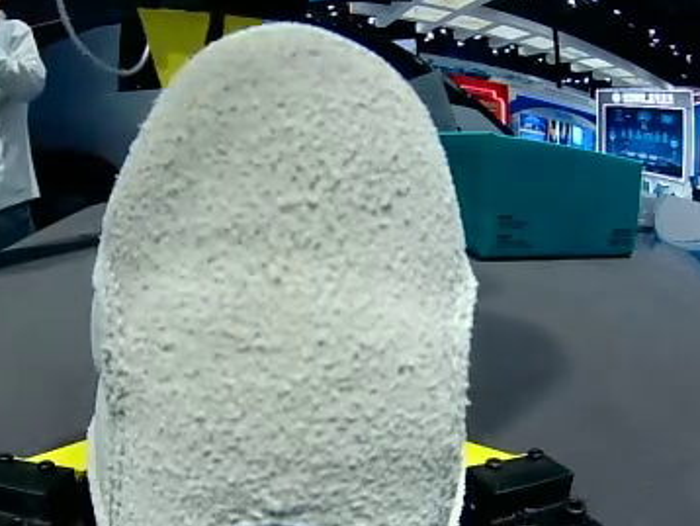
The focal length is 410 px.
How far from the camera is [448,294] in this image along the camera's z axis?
0.211ft

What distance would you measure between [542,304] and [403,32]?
7.028m

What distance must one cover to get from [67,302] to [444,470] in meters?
0.328

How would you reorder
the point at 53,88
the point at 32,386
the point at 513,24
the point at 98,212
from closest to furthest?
the point at 32,386 → the point at 98,212 → the point at 53,88 → the point at 513,24

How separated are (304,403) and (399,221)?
1.16 inches

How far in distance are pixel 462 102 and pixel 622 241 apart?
2.525 m

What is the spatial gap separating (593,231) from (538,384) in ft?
1.240

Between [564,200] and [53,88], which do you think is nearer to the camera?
[564,200]

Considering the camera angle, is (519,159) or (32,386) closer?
(32,386)

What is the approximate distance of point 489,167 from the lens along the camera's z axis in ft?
1.413

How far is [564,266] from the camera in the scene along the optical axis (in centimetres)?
44.9

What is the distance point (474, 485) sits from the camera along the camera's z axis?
74 millimetres

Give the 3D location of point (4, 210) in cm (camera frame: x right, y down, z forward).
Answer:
(-106.7, -19.1, 96.7)

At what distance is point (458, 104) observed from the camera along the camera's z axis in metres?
2.734

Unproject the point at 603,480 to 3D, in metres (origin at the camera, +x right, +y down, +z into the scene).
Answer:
(0.111, 0.085, 0.132)

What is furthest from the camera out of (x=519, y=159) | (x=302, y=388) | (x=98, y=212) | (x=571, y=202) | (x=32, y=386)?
(x=98, y=212)

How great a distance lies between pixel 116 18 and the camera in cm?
208.2

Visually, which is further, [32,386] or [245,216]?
[32,386]

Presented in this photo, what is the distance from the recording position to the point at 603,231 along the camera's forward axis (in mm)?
497

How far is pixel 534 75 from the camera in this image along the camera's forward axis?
636.7cm

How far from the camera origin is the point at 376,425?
0.055m

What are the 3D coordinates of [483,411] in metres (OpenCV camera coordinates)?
(0.067, 0.069, 0.184)

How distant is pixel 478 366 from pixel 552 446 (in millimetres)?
75
